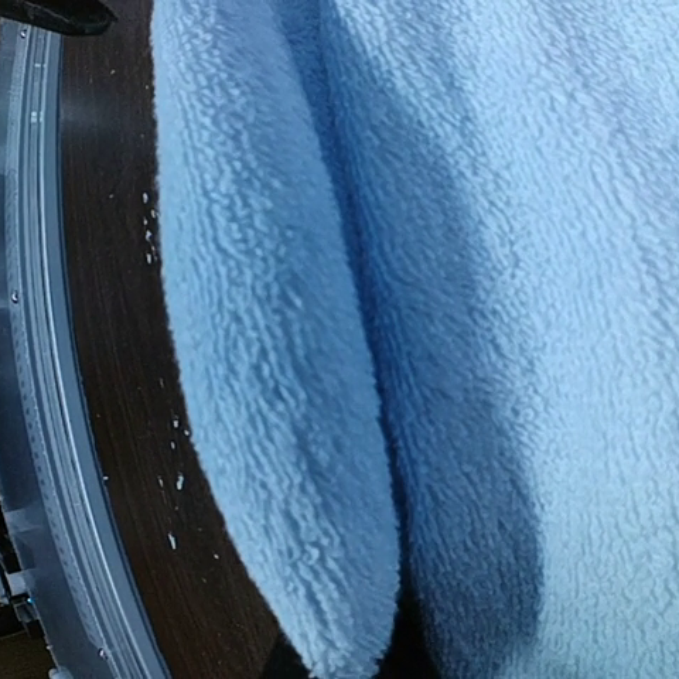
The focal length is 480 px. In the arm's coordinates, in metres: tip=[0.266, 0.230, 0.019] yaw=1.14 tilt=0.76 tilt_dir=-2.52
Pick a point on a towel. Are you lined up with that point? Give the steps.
Towel: pixel (556, 173)
Going straight down, the gripper lands at: (350, 593)
Offset right in the picture ≈ 0.041 m
Offset up in the picture ≈ 0.077 m
Picture right, in the arm's axes = (cos(yaw), sin(yaw)) = (cos(1.14), sin(1.14)) = (0.418, 0.909)
Picture up, in the arm's axes = (-sin(yaw), cos(yaw)) = (-0.909, 0.418)
Move = offset right * picture right + offset up * picture up = 0.041 * (0.418, 0.909) + 0.077 * (-0.909, 0.418) = (-0.053, 0.069) m
Target = tip + move = (0.266, 0.230) + (-0.053, 0.069) = (0.213, 0.299) m
Length of the move = sqrt((-0.053)^2 + 0.069^2) = 0.087 m
Lined up (within 0.02 m)? 0.087 >= 0.02, so no
